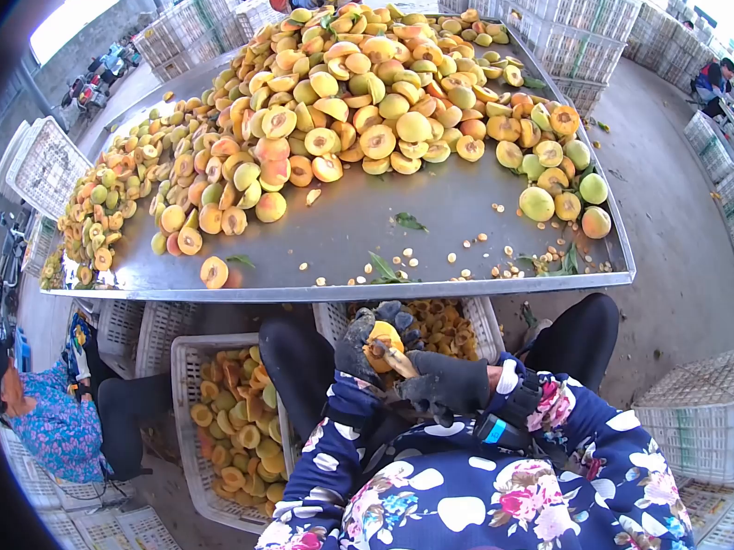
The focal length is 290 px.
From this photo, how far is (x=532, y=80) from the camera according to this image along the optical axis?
558 millimetres

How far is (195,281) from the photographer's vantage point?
1.749ft

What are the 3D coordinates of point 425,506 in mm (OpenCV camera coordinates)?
(47, 217, 198)

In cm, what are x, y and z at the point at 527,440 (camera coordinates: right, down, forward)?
(18.0, 19.6, 25.2)

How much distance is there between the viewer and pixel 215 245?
0.56 meters

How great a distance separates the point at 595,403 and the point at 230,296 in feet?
1.82

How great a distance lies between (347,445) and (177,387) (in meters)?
0.56

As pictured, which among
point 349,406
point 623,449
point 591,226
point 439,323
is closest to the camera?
point 623,449

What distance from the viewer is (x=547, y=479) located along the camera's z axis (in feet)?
0.58

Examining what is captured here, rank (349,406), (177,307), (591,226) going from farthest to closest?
1. (177,307)
2. (591,226)
3. (349,406)

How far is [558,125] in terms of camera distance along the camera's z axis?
0.44m

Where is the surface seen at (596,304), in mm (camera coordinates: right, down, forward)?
(376, 50, 358)

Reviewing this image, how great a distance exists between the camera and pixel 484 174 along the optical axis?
0.52m

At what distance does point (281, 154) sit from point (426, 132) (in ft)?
0.92

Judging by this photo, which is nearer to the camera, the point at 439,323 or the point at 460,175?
the point at 460,175

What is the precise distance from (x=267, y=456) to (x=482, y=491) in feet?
1.75

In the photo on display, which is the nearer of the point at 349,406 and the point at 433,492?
the point at 433,492

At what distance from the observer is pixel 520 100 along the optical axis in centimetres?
49.8

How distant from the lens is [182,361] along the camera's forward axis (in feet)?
2.09

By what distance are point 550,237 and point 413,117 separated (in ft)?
1.13

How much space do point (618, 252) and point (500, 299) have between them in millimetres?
438

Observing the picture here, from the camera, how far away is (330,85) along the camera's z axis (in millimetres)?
458

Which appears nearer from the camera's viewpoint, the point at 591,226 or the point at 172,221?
the point at 591,226
